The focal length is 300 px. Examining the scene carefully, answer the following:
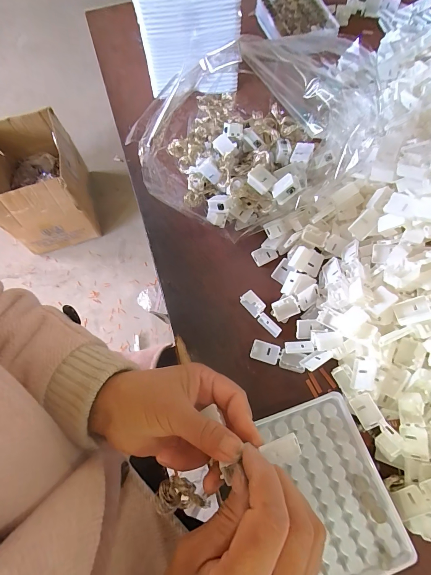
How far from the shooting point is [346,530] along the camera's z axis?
0.238 m

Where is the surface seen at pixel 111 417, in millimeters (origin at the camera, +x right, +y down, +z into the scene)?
(-79, 100, 229)

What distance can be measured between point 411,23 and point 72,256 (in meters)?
1.166

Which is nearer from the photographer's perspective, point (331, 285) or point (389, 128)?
point (331, 285)

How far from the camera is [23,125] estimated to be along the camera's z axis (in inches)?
43.18

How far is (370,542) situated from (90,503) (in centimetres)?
21.5

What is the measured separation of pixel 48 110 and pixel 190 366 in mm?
1216

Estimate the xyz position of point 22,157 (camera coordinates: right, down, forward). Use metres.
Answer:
(-0.770, -0.519, 1.194)

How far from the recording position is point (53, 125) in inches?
43.15

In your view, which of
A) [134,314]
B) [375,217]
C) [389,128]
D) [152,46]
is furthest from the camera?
[134,314]

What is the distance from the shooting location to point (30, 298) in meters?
0.315

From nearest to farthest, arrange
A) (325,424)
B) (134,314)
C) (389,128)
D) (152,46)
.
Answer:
(325,424) < (389,128) < (152,46) < (134,314)

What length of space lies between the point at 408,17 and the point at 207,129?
1.493ft

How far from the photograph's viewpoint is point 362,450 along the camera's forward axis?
0.860 ft

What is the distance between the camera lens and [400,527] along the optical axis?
9.47 inches

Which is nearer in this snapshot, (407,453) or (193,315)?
(407,453)

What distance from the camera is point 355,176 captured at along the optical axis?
12.49 inches

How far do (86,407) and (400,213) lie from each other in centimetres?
31.5

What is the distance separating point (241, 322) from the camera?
327 mm

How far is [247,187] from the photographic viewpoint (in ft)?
1.038

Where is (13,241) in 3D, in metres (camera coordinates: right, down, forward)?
(-0.819, -0.186, 1.217)

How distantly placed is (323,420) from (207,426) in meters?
0.122

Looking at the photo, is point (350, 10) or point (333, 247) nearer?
point (333, 247)
